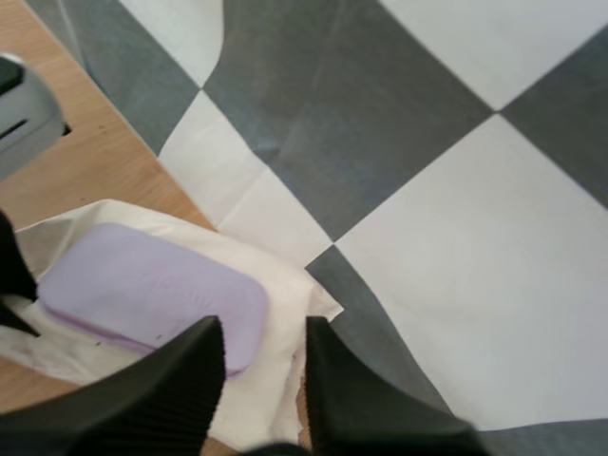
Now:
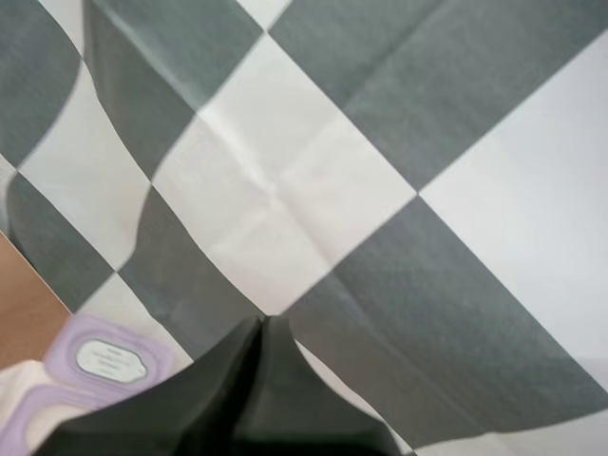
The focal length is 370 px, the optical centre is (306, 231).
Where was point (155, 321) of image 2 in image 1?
[258, 160]
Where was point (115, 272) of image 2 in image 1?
[201, 90]
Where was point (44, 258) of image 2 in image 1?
[112, 79]
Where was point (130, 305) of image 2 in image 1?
[223, 139]
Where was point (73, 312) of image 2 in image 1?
[156, 152]
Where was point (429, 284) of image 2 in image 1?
out of view
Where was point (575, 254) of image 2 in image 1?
out of view
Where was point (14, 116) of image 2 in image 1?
out of view
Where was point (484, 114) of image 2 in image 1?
out of view
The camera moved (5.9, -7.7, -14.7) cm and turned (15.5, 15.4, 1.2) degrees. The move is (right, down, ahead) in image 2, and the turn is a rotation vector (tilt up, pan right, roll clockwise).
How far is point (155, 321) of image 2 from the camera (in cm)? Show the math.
In image 1: (258, 160)
Lens distortion: small
Without the rotation = (258, 160) rotated by (-15.5, -15.4, -1.2) degrees = (151, 262)
Parallax in y = 262 - 321 = -59 px
Pixels from centre = 262 - 231 = 31 px
Depth = (focal length * move down - pixels from centre * move ahead) / parallax = (370 * (-7.7) - 31 * (-14.7)) / (-59) = (-2849 - (-455.7)) / (-59) = -2393.3 / (-59) = 40.6 cm
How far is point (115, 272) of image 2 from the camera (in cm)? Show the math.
In image 1: (201, 90)
Lens distortion: small
Without the rotation = (201, 90) rotated by (-15.5, -15.4, -1.2) degrees = (91, 190)
Parallax in y = 190 - 272 = -82 px
Pixels from centre = 190 - 231 = -41 px
Depth = (focal length * move down - pixels from centre * move ahead) / parallax = (370 * (-7.7) - (-41) * (-14.7)) / (-82) = (-2849 - 602.7) / (-82) = -3451.7 / (-82) = 42.1 cm
